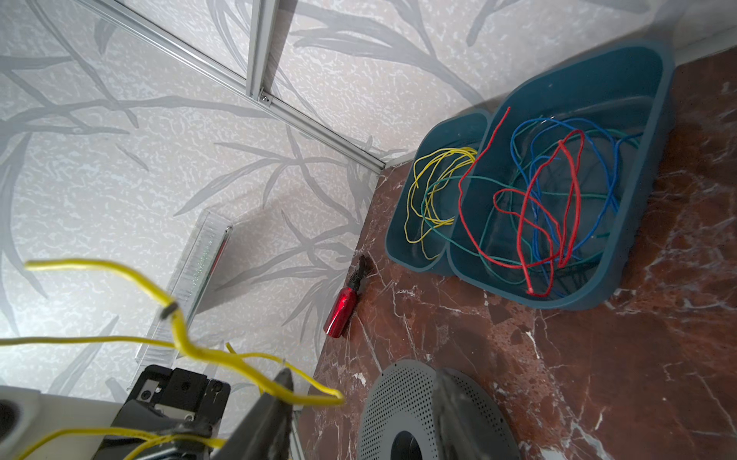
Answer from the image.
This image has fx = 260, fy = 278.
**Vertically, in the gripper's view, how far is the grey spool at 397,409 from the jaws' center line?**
Down 0.243 m

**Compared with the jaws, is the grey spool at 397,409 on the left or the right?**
Right

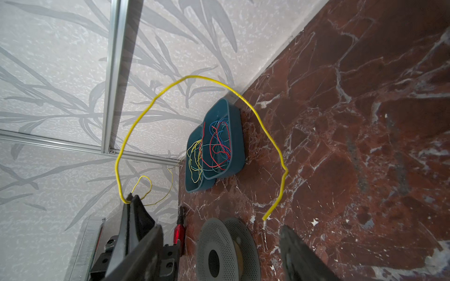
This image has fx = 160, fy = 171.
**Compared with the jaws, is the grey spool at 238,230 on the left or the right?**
Right

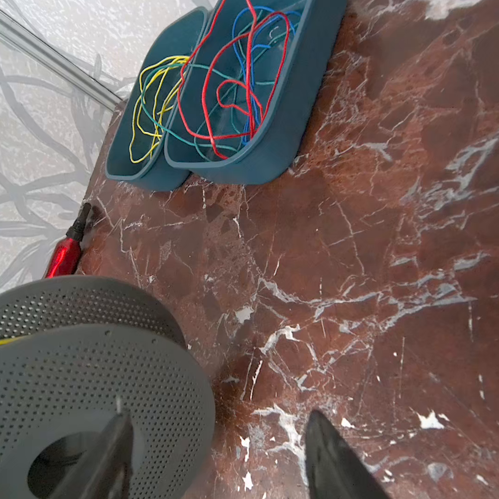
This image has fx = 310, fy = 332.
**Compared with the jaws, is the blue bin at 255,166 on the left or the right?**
Right

